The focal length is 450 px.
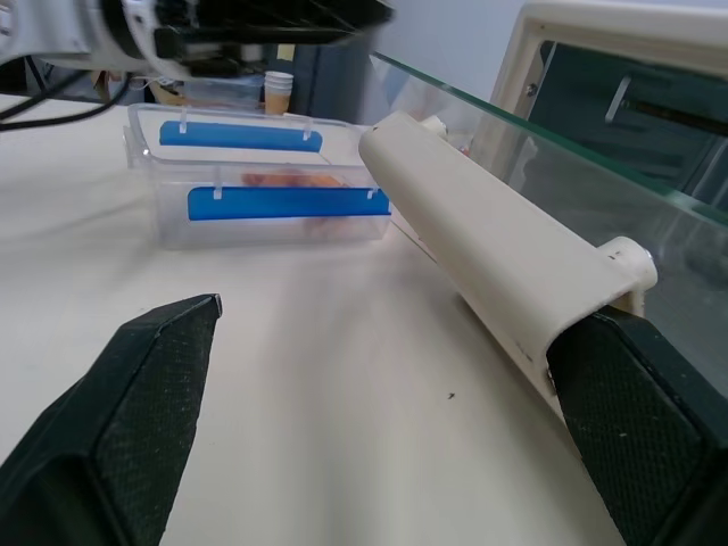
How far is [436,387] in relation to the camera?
23.9 centimetres

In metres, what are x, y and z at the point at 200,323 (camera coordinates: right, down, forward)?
(-0.031, 0.010, 0.089)

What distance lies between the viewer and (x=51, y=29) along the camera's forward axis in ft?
0.73

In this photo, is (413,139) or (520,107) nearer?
(413,139)

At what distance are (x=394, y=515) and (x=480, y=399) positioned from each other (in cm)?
8.6

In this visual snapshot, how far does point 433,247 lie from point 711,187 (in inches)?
12.37

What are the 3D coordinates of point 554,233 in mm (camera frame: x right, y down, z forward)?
(42, -8, 96)

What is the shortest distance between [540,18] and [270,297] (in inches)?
8.69

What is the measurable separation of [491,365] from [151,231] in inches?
10.05

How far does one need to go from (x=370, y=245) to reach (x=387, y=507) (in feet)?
0.76

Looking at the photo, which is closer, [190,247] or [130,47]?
[130,47]

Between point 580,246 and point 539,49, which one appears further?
point 539,49

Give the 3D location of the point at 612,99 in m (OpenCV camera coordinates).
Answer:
(0.156, -0.106, 0.273)

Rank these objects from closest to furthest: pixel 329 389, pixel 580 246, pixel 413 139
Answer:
1. pixel 580 246
2. pixel 413 139
3. pixel 329 389

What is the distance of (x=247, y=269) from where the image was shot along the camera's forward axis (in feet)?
1.02

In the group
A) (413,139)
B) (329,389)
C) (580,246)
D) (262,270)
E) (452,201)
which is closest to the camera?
(580,246)

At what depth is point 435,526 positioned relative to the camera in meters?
0.17

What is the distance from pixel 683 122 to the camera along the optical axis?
0.955 ft

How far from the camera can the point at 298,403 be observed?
0.21 meters

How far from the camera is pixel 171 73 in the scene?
24.0 centimetres

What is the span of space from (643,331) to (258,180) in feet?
0.85

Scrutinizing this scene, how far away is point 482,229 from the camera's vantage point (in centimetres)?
11.2

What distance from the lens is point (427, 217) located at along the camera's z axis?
0.14 metres
